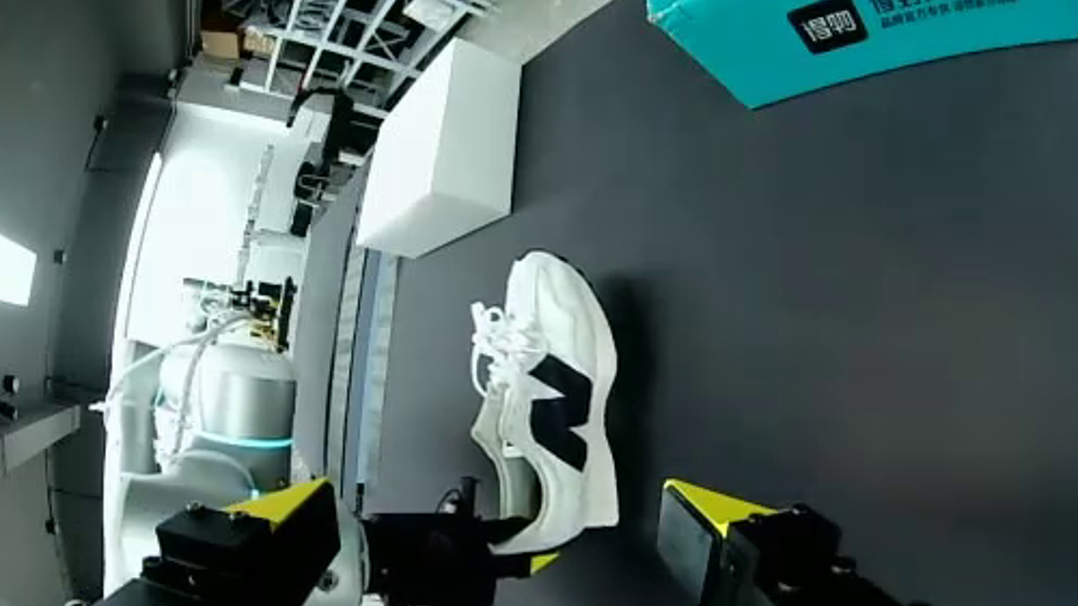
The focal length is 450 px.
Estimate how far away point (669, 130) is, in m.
0.447
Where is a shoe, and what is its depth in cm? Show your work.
Position in the image: (546, 348)
Edge pixels: (486, 402), (605, 401)
Apparent span = √((605 - 486)² + (402 - 401)²) = 119 px
True span ≈ 10.9 cm
Depth = focal length · true span / apparent span = 450 · 10.9 / 119 = 41.2 cm
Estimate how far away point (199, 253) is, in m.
3.748
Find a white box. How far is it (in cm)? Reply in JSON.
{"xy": [447, 143], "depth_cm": 63.5}
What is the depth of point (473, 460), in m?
0.690
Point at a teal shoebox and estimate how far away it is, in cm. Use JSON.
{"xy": [777, 7], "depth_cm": 22.1}
